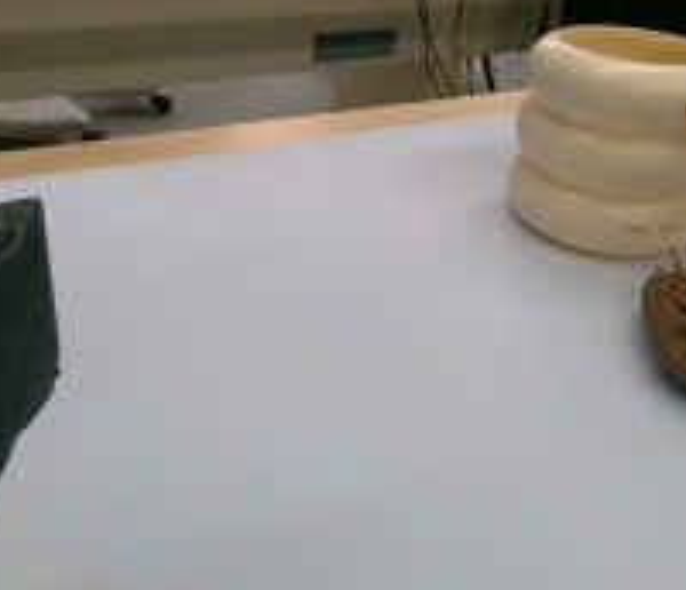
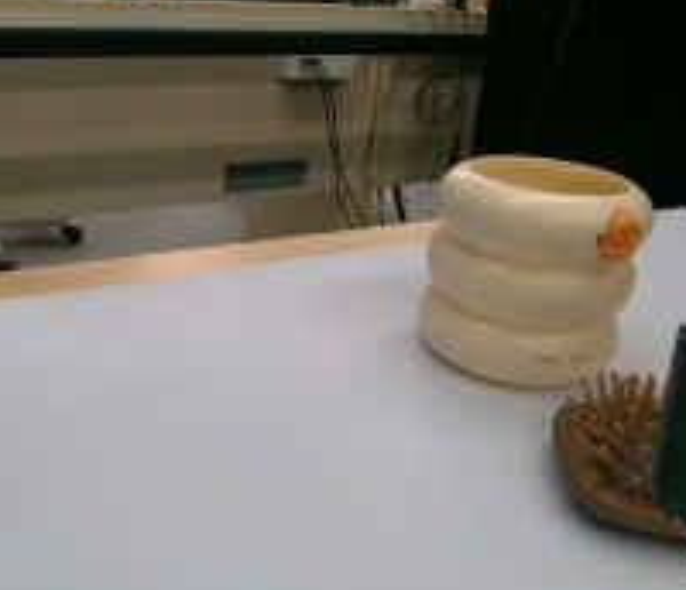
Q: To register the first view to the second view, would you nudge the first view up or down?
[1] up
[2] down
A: 2
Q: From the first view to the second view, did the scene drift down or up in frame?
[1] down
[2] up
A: 1
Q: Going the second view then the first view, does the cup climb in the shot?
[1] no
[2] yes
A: 2
